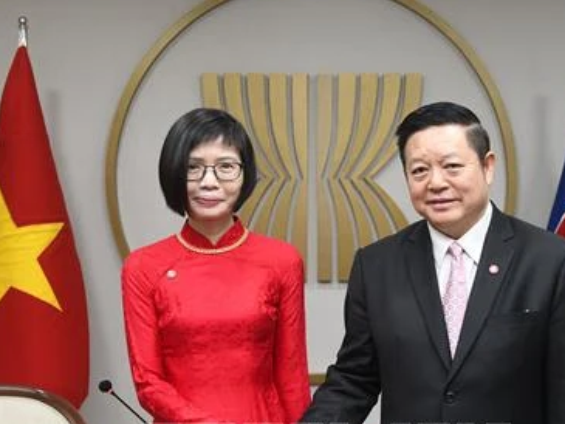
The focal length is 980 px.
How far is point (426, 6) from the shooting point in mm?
4357

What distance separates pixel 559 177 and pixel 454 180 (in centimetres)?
273

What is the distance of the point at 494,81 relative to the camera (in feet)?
14.3

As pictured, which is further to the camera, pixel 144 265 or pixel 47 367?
pixel 47 367

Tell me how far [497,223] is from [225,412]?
2.21 feet

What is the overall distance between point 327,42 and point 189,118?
7.92ft

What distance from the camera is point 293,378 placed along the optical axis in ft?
6.78

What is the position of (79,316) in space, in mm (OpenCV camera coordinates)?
(-824, 426, 4031)

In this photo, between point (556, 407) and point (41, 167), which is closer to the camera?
point (556, 407)

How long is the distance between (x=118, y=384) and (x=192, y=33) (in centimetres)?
159

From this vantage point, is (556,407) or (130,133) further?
(130,133)

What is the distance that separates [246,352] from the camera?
2.02m

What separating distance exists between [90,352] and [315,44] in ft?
5.53

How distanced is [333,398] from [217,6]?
2.77 metres

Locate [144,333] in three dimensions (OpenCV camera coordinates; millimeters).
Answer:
(-283, 250, 2029)

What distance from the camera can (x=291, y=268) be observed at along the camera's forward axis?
81.9 inches

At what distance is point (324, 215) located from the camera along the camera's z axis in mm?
4299

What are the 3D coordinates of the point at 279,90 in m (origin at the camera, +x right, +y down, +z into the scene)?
(-0.01, -0.53, 4.31)

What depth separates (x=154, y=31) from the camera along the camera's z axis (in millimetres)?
4419

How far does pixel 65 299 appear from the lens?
157 inches

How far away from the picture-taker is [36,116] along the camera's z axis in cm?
410
